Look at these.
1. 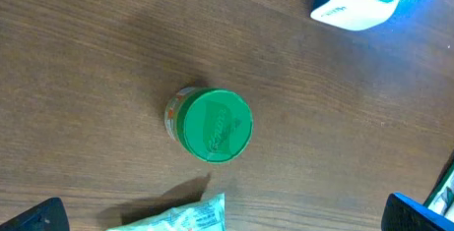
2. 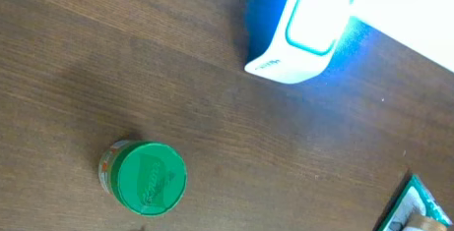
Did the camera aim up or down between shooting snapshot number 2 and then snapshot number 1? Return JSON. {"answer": "down"}
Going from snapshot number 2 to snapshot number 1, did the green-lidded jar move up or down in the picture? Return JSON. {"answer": "up"}
